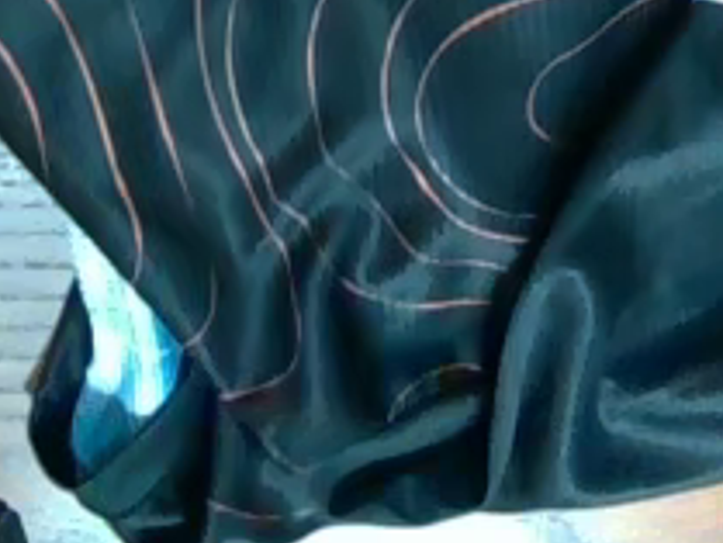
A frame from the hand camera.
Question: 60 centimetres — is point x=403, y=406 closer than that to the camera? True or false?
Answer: true

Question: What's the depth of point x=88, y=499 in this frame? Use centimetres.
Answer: 24.4 centimetres

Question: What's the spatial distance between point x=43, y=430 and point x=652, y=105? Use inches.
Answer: 5.6 inches

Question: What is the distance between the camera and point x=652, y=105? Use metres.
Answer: 0.213 metres

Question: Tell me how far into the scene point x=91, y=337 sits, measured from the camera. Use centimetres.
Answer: 23.4 centimetres

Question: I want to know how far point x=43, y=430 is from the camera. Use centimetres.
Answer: 24.4 centimetres

